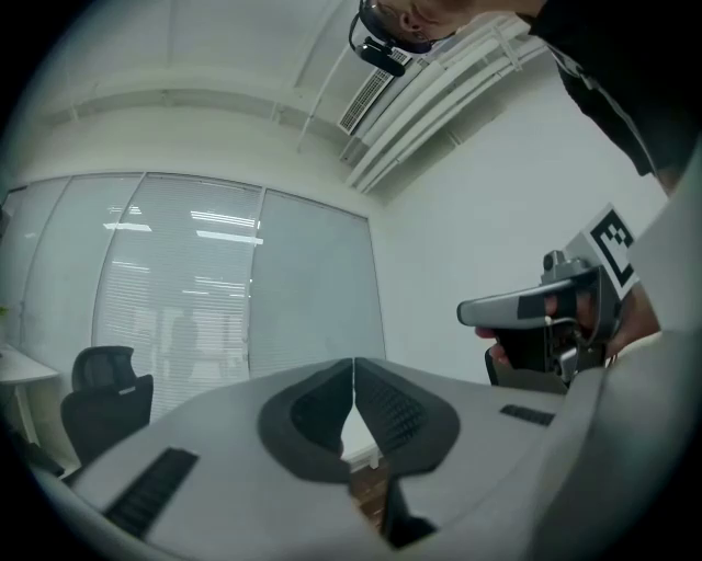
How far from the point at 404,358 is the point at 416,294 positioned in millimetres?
626

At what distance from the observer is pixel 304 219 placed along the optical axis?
1344 mm

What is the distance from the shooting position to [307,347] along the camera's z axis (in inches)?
41.58

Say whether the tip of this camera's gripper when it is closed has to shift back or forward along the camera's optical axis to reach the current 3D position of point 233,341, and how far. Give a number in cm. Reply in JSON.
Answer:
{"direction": "forward", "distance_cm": 70.6}

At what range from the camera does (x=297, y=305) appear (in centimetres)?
110.9

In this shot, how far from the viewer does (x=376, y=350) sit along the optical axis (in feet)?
4.419

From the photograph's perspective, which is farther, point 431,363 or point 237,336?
point 431,363

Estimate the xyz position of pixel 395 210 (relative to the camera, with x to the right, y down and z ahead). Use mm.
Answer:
(524, -838, 1873)

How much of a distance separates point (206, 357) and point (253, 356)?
280 millimetres

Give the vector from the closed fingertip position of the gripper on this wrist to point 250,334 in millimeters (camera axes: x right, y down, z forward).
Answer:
(-626, 281, 779)

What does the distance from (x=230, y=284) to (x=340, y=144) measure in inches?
90.14

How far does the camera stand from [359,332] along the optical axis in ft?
4.282

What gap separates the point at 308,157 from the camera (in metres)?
1.588

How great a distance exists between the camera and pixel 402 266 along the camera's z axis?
1664 millimetres

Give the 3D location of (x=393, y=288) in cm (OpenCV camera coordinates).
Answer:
(42.6, 8.9, 167.3)

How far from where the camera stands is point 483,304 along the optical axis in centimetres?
11.4

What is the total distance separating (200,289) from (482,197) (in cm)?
210.3

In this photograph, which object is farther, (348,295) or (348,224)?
(348,224)

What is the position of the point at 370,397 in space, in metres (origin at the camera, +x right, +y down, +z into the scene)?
(0.011, 0.073, 0.089)

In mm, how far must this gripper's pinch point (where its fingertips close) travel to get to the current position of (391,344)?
1481

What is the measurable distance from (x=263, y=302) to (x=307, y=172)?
1381 mm

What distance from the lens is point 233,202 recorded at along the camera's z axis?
1.038 meters

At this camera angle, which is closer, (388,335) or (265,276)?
(265,276)

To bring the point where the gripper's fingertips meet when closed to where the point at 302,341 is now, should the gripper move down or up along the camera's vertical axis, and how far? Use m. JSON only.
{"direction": "down", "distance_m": 0.360}

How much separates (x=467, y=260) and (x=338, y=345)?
119.1 centimetres
